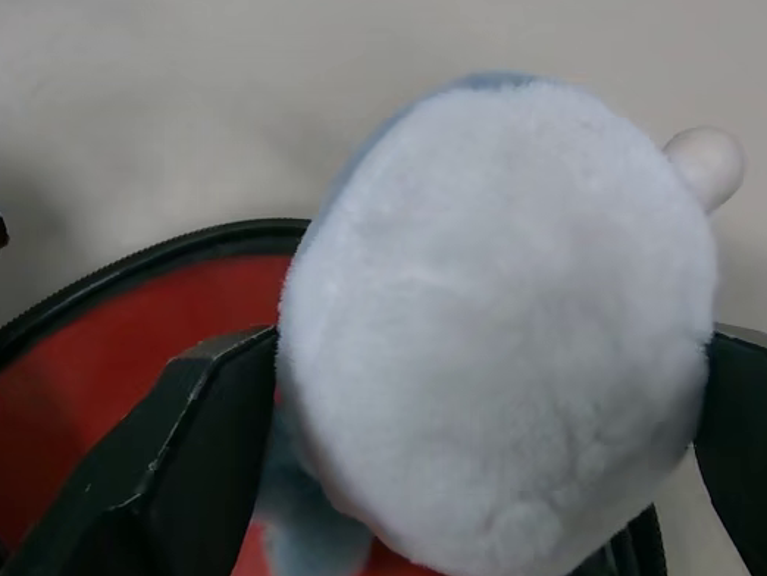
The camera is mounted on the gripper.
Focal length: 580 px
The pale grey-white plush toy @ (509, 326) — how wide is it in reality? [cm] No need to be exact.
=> 6
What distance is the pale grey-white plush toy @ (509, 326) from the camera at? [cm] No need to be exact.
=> 8
